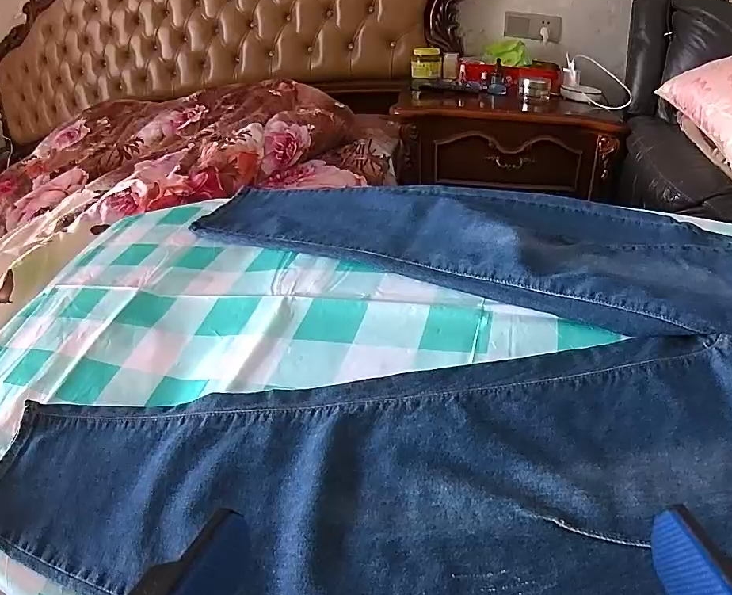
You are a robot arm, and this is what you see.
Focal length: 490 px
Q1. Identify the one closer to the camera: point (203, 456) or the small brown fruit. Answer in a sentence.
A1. This photo doesn't show any small brown fruit.

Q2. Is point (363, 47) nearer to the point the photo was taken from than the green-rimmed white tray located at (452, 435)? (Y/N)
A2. This image doesn't seem to have a green-rimmed white tray in it.

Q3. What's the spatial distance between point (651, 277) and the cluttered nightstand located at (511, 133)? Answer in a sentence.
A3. The cluttered nightstand located at (511, 133) lies at a distance from point (651, 277) of about 78.7 centimetres.

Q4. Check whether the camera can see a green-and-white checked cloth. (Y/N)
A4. Y

